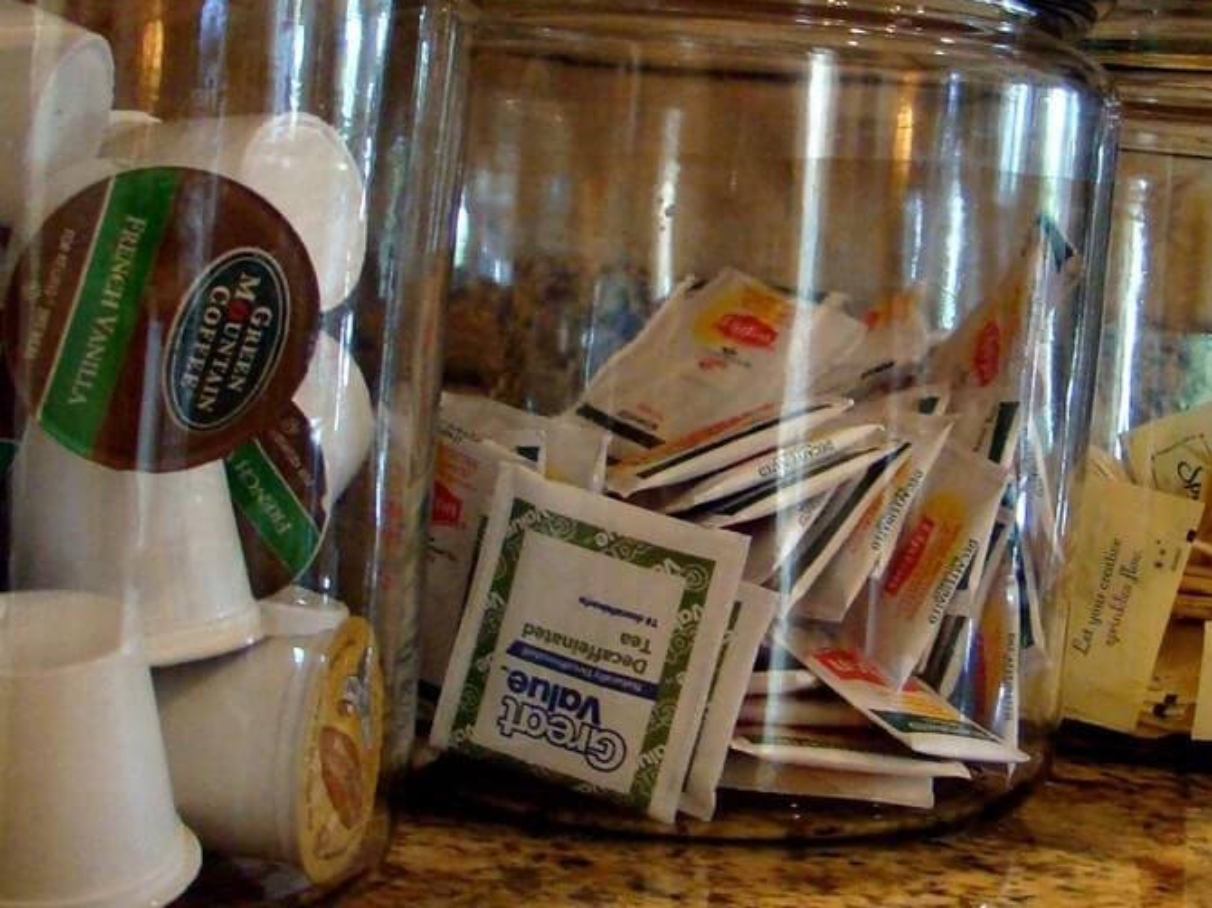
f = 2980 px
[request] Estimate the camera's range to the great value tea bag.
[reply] 24.1 in.
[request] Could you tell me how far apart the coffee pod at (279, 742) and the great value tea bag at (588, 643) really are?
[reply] 3.6 in.
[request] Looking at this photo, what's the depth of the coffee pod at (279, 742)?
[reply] 21.2 in.
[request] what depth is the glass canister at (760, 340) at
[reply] 26.4 in.
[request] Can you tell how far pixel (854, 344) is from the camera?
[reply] 26.6 in.
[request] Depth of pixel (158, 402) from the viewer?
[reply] 21.0 in.
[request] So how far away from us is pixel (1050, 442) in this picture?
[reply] 26.9 in.
